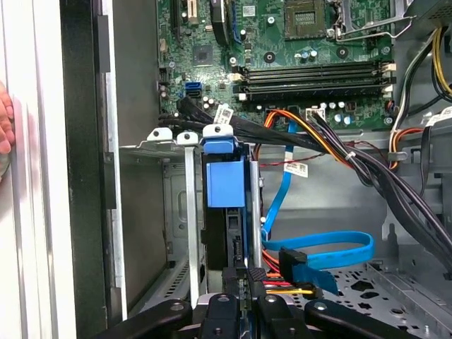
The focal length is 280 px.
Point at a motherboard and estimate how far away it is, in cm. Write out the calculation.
Pixel: (258, 56)
Edge pixels: (159, 65), (394, 65)
Size in pixels = 394 - 159 = 235 px
True size ≈ 23.9 cm
Distance from the camera = focal length · true size / size in pixels = 280 · 23.9 / 235 = 28.5 cm
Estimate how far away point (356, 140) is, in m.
0.298
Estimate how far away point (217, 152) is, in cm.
15.9
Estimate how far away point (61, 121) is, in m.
0.339
